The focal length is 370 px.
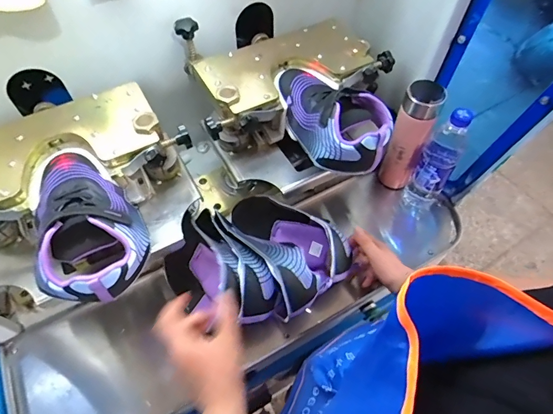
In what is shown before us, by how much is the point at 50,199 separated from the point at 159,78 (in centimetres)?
35.0

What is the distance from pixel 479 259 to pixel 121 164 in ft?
5.14

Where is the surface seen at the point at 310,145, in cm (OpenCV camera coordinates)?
(5.0, -9.1, 55.6)

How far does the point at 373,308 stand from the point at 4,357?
2.016ft

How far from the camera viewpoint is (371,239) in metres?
0.62

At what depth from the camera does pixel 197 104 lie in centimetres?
77.2

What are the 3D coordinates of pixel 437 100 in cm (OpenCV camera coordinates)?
(27.3, -18.0, 63.4)

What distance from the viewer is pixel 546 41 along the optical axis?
2.14m

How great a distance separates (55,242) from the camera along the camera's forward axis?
0.46 meters

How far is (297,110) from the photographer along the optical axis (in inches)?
23.07

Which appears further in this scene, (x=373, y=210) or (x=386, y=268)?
(x=373, y=210)

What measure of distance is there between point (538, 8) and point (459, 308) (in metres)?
2.63

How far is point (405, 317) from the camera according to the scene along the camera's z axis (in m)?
0.23

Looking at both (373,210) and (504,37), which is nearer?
(373,210)

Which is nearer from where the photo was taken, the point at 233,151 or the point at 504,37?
the point at 233,151

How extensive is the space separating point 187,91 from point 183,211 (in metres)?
0.29

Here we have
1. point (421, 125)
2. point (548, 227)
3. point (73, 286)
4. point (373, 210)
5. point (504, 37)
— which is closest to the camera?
point (73, 286)

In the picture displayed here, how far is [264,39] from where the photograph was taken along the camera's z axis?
69.8cm

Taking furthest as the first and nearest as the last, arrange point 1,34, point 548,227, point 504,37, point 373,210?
point 504,37 → point 548,227 → point 373,210 → point 1,34

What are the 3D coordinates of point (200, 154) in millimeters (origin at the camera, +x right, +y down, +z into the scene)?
(-172, -118, 848)

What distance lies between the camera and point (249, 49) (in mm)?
663

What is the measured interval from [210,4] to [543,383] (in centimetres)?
65.7

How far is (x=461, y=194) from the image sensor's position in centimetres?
70.8
